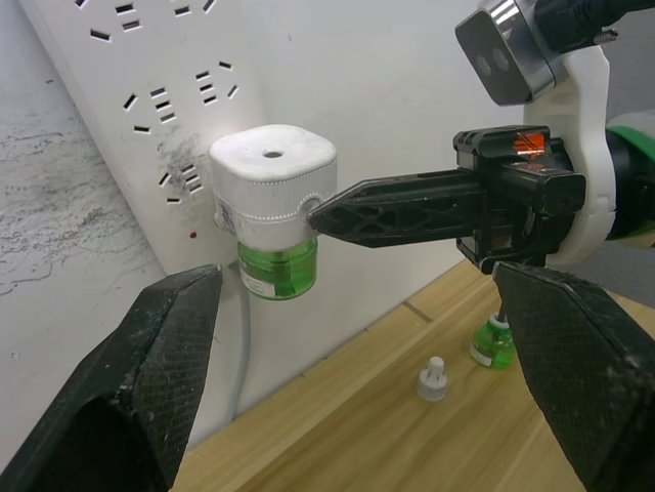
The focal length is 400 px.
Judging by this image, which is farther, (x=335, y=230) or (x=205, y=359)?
(x=335, y=230)

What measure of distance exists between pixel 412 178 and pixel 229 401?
10.22 inches

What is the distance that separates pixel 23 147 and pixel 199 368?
15.5 centimetres

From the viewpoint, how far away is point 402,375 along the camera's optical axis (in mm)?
390

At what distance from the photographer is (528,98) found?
0.146 meters

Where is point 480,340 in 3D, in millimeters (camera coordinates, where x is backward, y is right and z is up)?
(-402, 159, -97)

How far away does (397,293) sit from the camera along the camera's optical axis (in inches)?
18.30

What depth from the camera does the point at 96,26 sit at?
151 mm

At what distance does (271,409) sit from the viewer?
358 mm

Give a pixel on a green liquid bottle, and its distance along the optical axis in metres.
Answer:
[278, 269], 0.189 metres

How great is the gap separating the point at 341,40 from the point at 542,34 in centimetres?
15.8

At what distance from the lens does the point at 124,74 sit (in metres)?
0.163

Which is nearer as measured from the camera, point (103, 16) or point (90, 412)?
point (90, 412)

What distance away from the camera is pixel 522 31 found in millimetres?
135

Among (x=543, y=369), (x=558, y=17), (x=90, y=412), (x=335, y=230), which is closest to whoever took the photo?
(x=90, y=412)

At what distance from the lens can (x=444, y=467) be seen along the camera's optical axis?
1.038 feet

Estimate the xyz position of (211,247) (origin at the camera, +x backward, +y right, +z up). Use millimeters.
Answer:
(-225, -63, -1)

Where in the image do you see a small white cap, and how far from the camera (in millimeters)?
(432, 378), 359 millimeters

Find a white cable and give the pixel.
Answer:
[247, 350]

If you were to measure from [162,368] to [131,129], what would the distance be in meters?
0.140
